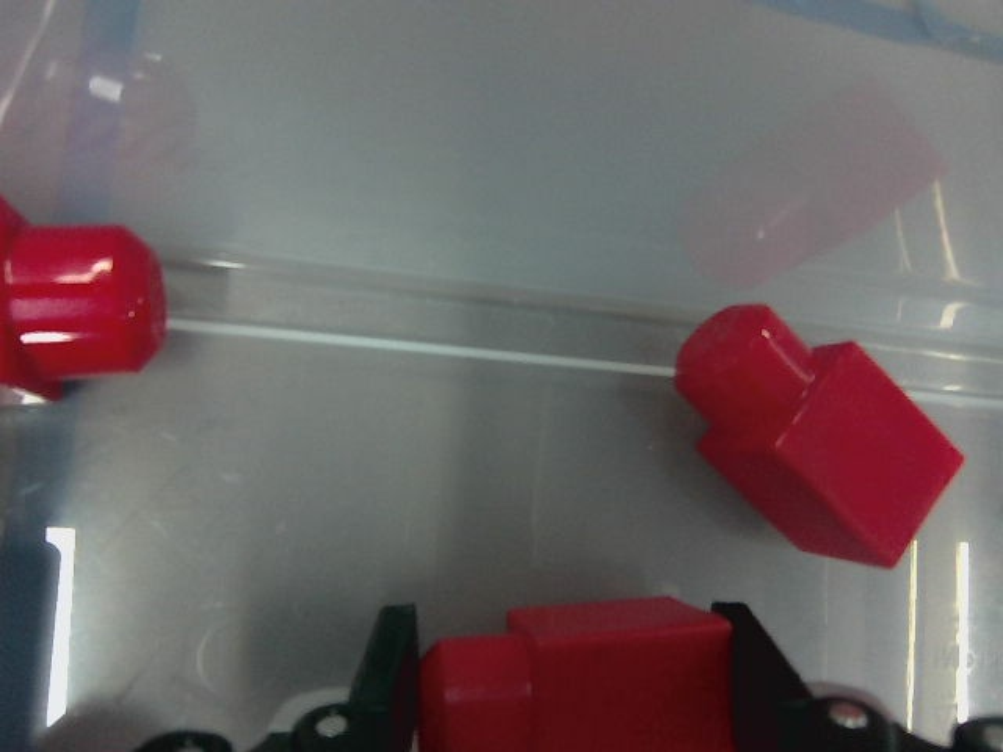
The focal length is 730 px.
I'm about to grab the red block at (812, 434). How wide is it (cm)? Leave out the unit.

4.1

The red block at (812, 434) — how long is it (cm)? Leave out the unit.

6.1

